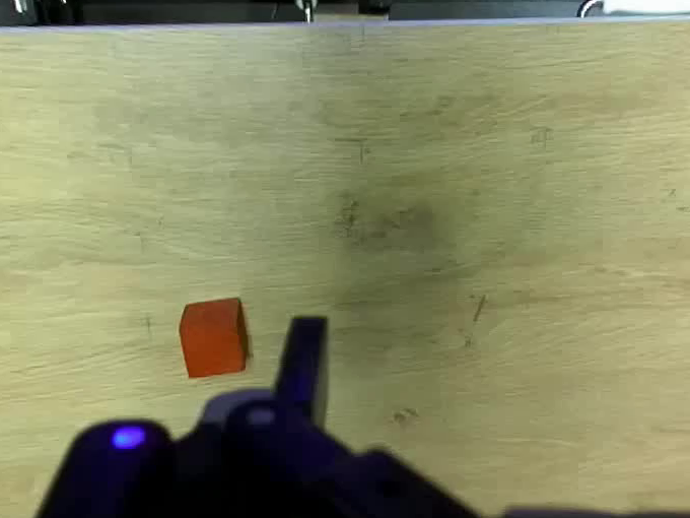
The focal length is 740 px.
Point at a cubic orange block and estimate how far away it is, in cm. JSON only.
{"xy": [211, 327], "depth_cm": 51.1}
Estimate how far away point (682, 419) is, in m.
0.610
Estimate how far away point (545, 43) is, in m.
0.484
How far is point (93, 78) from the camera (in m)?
0.459
